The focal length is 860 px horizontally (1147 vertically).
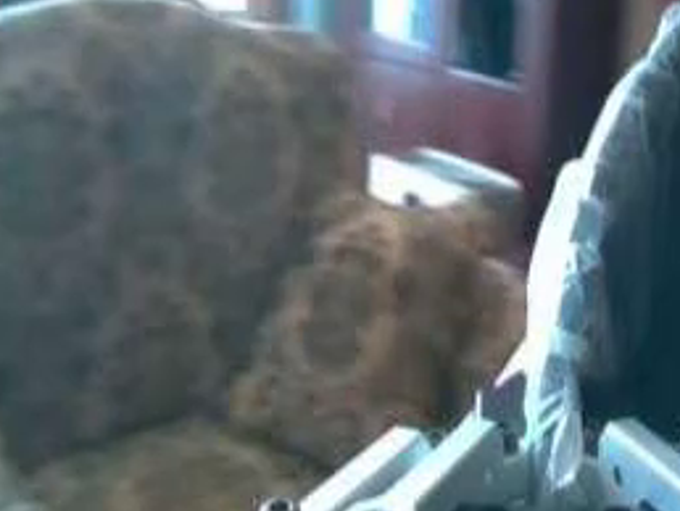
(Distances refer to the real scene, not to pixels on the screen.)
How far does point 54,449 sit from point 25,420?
55 mm

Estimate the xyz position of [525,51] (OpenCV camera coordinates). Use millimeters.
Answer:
(571, -470, 2569)

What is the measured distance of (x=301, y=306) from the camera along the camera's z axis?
159.0cm

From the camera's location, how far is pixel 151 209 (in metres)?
1.531

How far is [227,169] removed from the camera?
1.608 meters

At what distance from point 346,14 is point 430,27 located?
444 millimetres

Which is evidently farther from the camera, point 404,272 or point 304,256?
point 304,256

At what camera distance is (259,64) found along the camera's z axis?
1.681m

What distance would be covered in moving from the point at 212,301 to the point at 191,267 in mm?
61

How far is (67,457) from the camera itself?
1435 millimetres

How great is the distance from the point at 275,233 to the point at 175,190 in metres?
0.199

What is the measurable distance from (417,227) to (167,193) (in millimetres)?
431

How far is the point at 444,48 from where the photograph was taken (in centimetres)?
286.3

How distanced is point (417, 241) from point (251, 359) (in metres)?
0.354

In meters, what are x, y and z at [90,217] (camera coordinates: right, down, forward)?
(-0.391, -0.051, 1.474)

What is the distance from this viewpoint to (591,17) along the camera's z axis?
2.570 meters

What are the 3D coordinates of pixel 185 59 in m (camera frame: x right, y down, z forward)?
(-0.270, -0.267, 1.590)

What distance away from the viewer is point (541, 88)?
252.0cm

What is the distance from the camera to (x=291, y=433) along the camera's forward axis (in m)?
1.509
